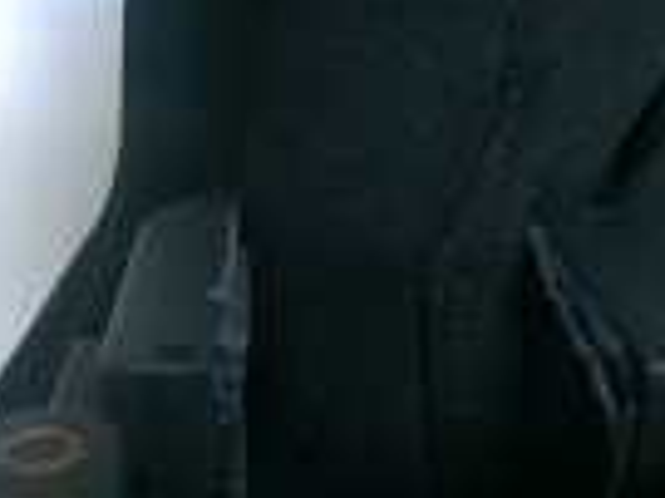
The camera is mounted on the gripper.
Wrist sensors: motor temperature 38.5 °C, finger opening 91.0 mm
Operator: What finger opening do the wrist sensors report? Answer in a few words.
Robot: 91.0 mm
Operator: What depth does the camera see the point at (421, 12) at, in m?
Robot: 0.10 meters.
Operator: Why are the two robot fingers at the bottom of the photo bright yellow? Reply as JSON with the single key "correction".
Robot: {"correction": "The two fingers are dark, nearly black, not bright yellow."}
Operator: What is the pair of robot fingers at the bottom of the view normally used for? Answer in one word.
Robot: Grasping
Operator: Are the camera and the spot at pixel (96, 22) less than 0.067 meters apart? (yes/no)
Robot: No.
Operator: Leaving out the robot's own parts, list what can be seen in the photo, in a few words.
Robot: Dark seamed fabric, pale bright surface
